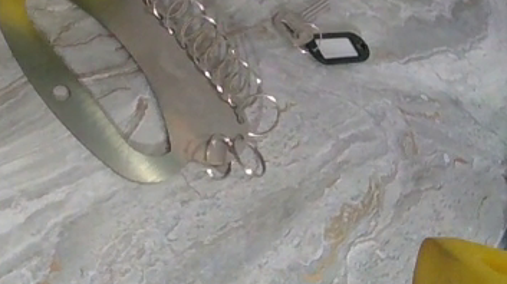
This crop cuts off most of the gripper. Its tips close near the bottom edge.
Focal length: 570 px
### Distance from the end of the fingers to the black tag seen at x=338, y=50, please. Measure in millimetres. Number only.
277

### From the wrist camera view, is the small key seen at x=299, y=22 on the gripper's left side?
No

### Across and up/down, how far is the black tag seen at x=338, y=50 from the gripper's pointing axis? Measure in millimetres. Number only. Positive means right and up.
(98, -71)

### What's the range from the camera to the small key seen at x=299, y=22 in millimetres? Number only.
345

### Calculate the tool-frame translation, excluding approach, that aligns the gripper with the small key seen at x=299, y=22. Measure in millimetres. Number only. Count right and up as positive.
(74, -55)

